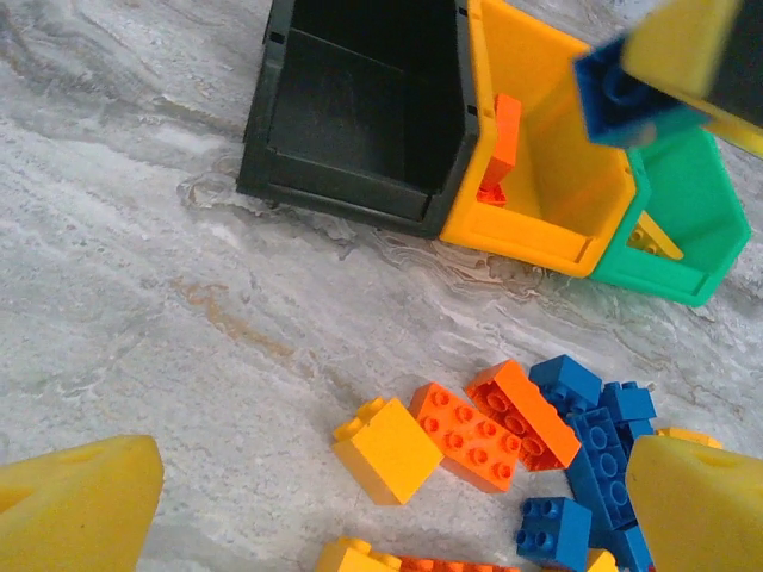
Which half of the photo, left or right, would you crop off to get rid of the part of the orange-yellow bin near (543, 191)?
right
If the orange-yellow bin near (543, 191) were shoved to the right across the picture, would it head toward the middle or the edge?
the edge
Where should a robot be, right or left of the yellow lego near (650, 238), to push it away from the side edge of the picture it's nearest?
right
